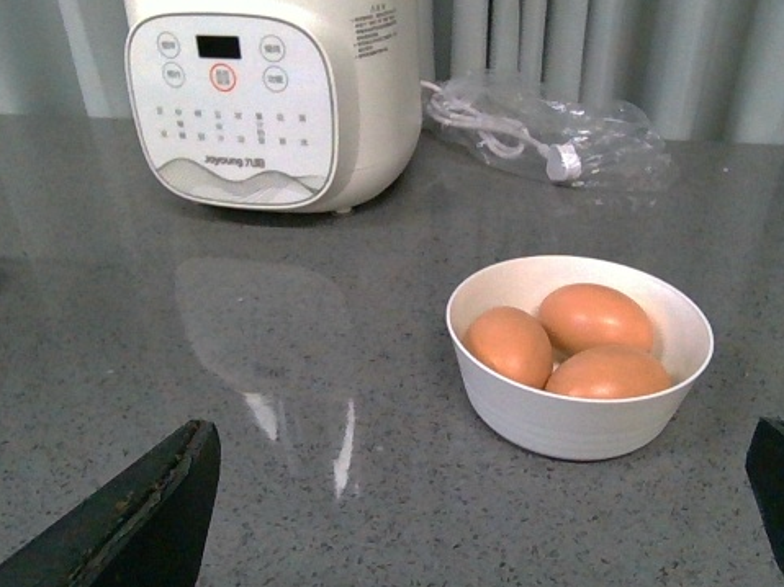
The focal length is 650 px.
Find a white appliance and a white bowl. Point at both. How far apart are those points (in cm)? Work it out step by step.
White appliance: pixel (274, 80), depth ≈ 41.9 cm
White bowl: pixel (565, 427), depth ≈ 26.1 cm
Gap in the image plane ≈ 24.4 cm
Depth gap = 41.9 − 26.1 = 15.8 cm
Straight-line distance = √(gap in the image plane² + depth gap²) = √(24.4² + 15.8²) = 29.1 cm
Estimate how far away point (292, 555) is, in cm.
24.3
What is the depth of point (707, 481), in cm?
27.4
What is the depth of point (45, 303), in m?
0.40
